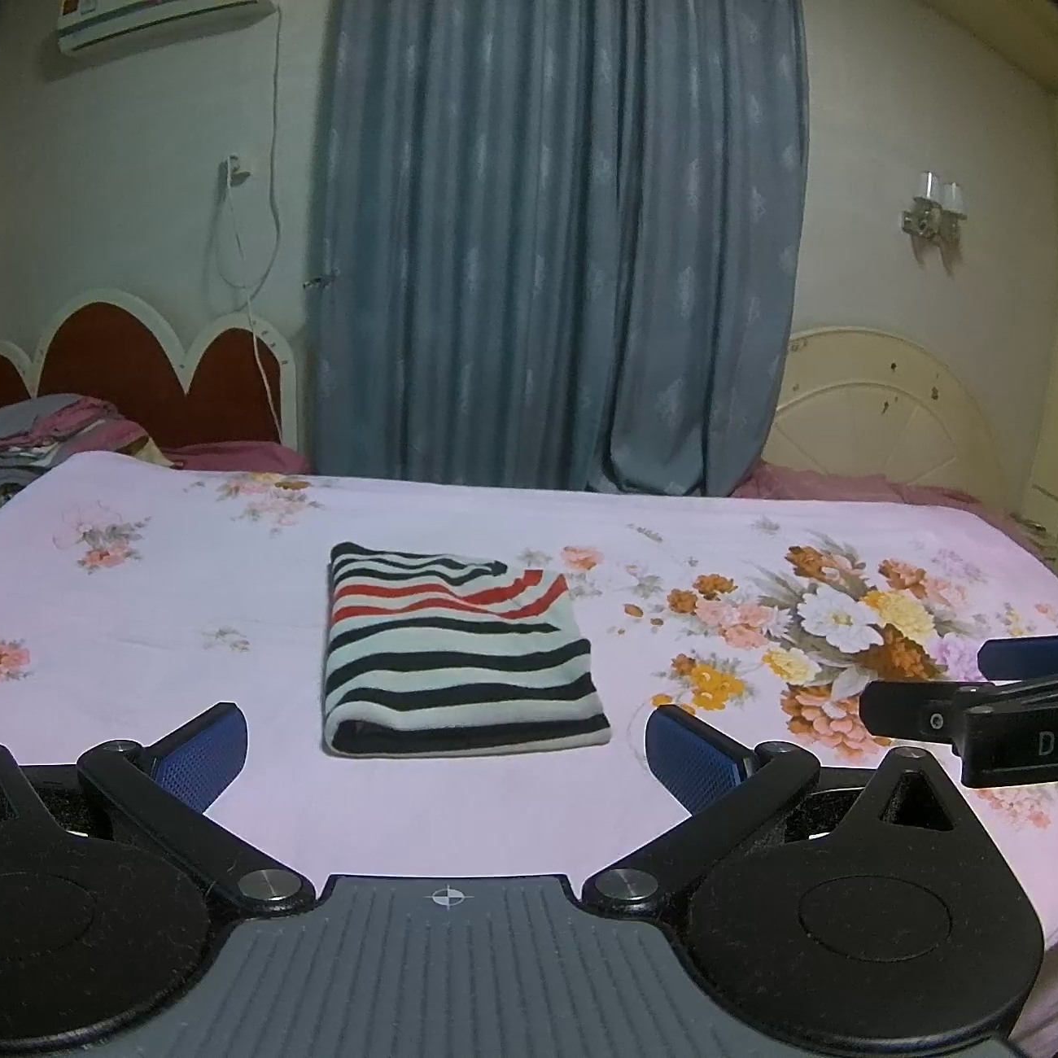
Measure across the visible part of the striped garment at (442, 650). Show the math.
Physical size ~ 21.9 cm
Opposite edges: (323, 650), (591, 650)
Apparent size = 591 - 323 = 268 px
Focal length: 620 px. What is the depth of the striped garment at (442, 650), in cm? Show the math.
Distance from the camera = focal length * physical size / apparent size = 620 * 21.9 / 268 = 50.7 cm
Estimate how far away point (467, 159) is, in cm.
153.9
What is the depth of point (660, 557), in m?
0.748
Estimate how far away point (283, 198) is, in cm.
164.6
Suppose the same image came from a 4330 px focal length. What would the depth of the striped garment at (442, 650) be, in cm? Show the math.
Distance from the camera = focal length * physical size / apparent size = 4330 * 21.9 / 268 = 353.8 cm
